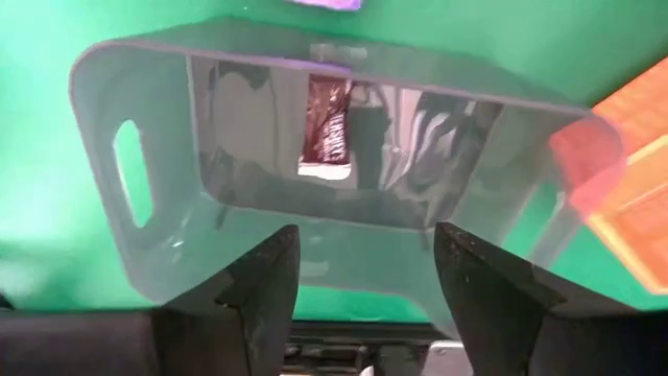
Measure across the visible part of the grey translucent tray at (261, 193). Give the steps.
True size ≈ 19.6 cm
Edges: (87, 149), (596, 203)
Size in the image = √((596 - 87)² + (203 - 149)²) = 512 px
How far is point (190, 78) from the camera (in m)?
0.188
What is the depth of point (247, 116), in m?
0.203
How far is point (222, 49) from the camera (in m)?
0.107
